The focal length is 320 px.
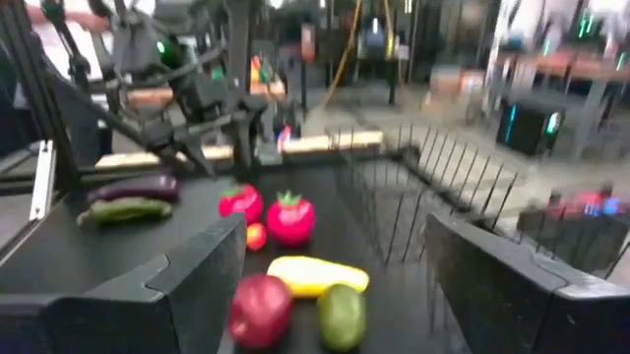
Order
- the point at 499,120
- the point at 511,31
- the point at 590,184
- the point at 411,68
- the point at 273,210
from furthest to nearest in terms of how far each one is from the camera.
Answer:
the point at 411,68, the point at 511,31, the point at 499,120, the point at 590,184, the point at 273,210

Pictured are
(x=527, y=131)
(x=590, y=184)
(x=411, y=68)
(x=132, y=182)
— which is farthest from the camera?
(x=411, y=68)

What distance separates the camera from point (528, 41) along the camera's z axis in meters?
3.603

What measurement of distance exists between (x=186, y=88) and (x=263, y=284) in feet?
0.921

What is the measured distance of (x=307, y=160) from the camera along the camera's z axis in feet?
2.360

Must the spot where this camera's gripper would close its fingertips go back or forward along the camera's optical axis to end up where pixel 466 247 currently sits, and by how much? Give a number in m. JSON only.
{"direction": "back", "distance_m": 0.026}

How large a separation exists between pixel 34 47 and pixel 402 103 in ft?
14.232

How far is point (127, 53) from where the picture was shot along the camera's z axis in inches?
15.34

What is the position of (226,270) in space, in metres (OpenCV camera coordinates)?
(-0.023, 0.026, 0.087)

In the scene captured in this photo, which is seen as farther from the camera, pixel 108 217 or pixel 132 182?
pixel 132 182

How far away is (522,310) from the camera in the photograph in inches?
2.55

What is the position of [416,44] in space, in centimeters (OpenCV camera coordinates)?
(154.9, -194.6, 476.5)

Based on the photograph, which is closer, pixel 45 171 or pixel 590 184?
pixel 45 171

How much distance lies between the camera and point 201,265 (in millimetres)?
71

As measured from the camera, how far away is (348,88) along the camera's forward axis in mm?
4506

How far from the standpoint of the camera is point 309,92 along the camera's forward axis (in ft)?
14.020

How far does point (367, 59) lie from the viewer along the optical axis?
424.8cm

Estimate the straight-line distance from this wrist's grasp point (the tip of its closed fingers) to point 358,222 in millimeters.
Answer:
403

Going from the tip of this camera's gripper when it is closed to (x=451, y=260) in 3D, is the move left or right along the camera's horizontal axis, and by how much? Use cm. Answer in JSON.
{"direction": "right", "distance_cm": 2.8}

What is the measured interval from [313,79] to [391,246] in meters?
3.994

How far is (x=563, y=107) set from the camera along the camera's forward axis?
271.8 centimetres

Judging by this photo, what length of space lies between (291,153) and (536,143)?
9.669 ft

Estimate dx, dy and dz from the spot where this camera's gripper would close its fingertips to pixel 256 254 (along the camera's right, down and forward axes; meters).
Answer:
(-0.086, 0.088, 0.317)

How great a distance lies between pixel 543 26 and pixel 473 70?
3.625 feet

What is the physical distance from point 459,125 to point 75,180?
3850mm

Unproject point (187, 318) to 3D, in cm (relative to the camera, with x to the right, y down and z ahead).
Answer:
(-2.6, 3.0, 6.6)
